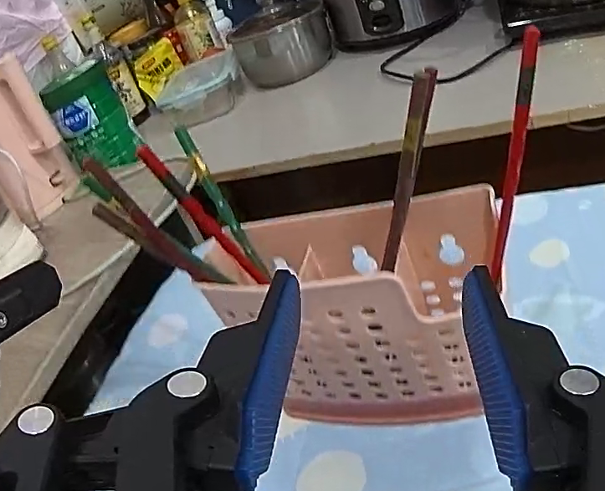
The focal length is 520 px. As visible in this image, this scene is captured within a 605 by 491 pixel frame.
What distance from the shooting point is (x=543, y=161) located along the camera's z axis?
2.130 feet

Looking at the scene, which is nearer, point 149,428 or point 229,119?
point 149,428

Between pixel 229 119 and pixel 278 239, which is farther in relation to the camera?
pixel 229 119

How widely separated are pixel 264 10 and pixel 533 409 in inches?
35.85

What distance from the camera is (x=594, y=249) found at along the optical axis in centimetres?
39.1

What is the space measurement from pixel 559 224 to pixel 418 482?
10.47 inches

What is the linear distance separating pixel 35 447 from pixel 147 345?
0.483 metres

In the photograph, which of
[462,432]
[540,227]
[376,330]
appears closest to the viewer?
[376,330]

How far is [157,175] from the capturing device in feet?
0.967

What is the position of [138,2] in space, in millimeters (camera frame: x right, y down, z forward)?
(-431, -583, 1154)

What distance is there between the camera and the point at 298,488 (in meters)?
0.343

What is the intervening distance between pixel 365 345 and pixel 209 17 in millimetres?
940

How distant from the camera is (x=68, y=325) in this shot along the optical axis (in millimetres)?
498

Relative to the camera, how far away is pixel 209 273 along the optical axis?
32.6 cm

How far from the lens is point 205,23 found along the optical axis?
102.9cm

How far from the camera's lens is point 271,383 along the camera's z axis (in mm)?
96

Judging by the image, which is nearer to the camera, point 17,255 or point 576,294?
point 576,294

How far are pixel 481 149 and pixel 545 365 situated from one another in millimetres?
560

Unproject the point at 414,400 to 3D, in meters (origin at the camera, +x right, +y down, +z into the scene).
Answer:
(0.072, 0.107, 0.336)

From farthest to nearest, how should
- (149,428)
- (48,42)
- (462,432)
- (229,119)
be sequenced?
(48,42), (229,119), (462,432), (149,428)

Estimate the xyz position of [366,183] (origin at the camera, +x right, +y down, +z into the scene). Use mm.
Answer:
(87, -84, 702)

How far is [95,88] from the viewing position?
76.0 cm
